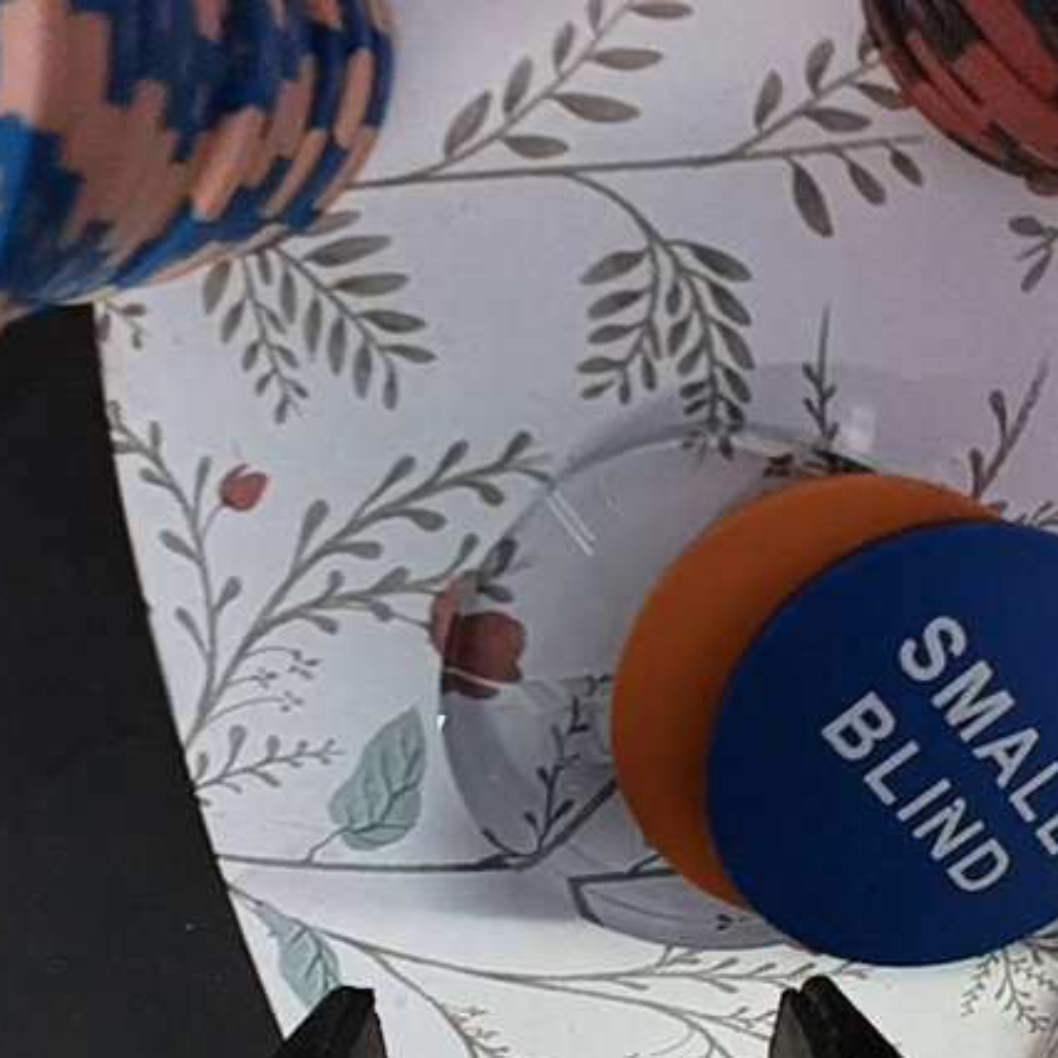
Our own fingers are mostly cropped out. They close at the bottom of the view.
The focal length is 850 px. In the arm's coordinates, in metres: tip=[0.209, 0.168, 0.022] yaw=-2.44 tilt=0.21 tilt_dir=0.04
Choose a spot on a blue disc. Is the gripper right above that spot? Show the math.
Blue disc: at (942, 746)
Going straight down, the gripper lands at: (596, 949)
Gap right in the picture: about 0.034 m
Gap up in the picture: about 0.042 m
Picture right, in the arm's axes = (cos(yaw), sin(yaw)) = (cos(-2.44), sin(-2.44)) = (-0.764, -0.645)
Picture up, in the arm's axes = (-sin(yaw), cos(yaw)) = (0.645, -0.764)
Move = gap right * picture right + gap up * picture up = 0.034 * (-0.764, -0.645) + 0.042 * (0.645, -0.764) = (0.001, -0.054) m
Goal = tip + move = (0.209, 0.168) + (0.001, -0.054) = (0.210, 0.114) m
Length of the move = sqrt(0.001^2 + (-0.054)^2) = 0.054 m
Lined up (within 0.02 m)? 0.054 >= 0.02, so no
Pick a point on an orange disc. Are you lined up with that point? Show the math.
Orange disc: at (748, 565)
Going straight down, the gripper lands at: (596, 949)
Gap right in the picture: about 0.016 m
Gap up in the picture: about 0.057 m
Picture right, in the arm's axes = (cos(yaw), sin(yaw)) = (cos(-2.44), sin(-2.44)) = (-0.764, -0.645)
Picture up, in the arm's axes = (-sin(yaw), cos(yaw)) = (0.645, -0.764)
Move = gap right * picture right + gap up * picture up = 0.016 * (-0.764, -0.645) + 0.057 * (0.645, -0.764) = (0.025, -0.054) m
Goal = tip + move = (0.209, 0.168) + (0.025, -0.054) = (0.234, 0.114) m
Length of the move = sqrt(0.025^2 + (-0.054)^2) = 0.060 m
Lined up (within 0.02 m)? 0.060 >= 0.02, so no
